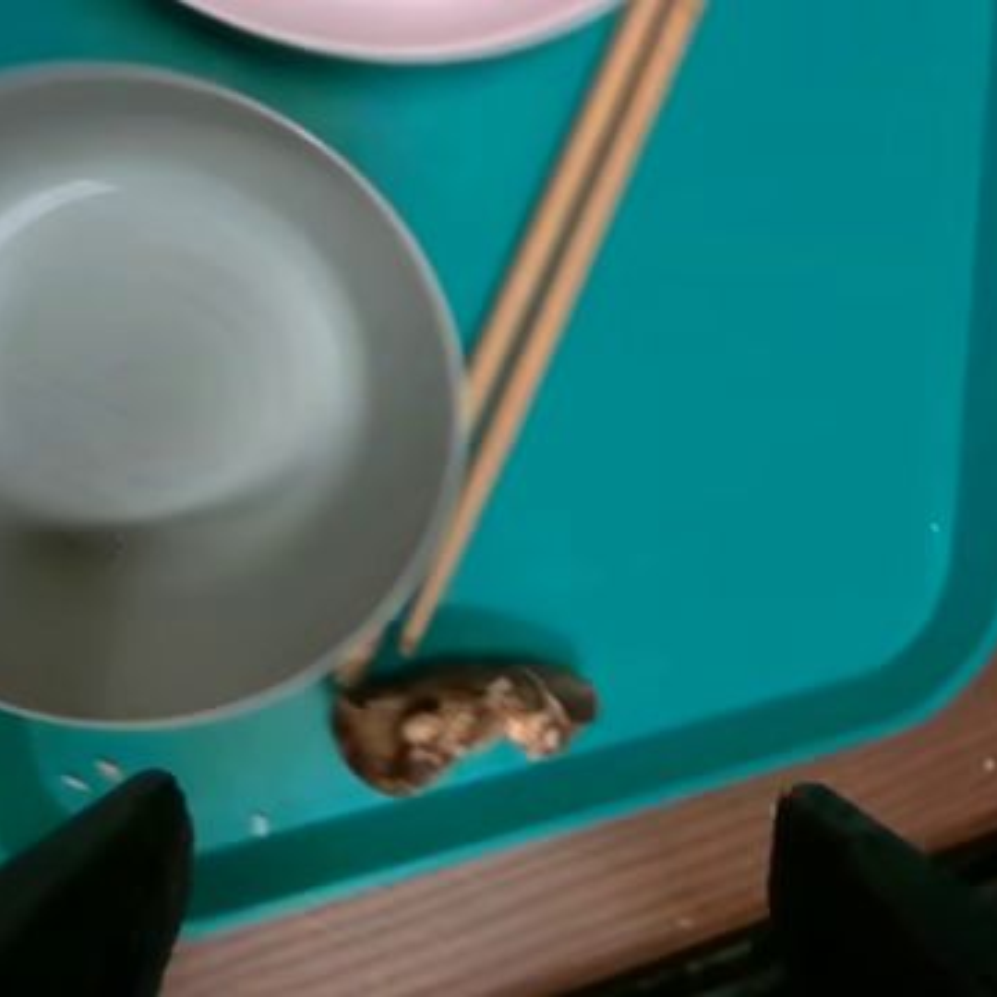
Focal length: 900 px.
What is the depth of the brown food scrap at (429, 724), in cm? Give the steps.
Actual size ~ 6.5 cm
Opposite edges: (341, 748), (584, 682)
Size in the image = sqrt((584 - 341)**2 + (748 - 682)**2) = 252 px
Depth = focal length * actual size / size in the image = 900 * 6.5 / 252 = 23.2 cm
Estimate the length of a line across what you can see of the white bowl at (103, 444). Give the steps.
Actual size ~ 12.2 cm
Opposite edges: (99, 67), (99, 724)
Size in the image = 724 - 67 = 657 px
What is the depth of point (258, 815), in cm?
24.3
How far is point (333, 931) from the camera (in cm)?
26.5
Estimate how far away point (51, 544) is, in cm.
20.1
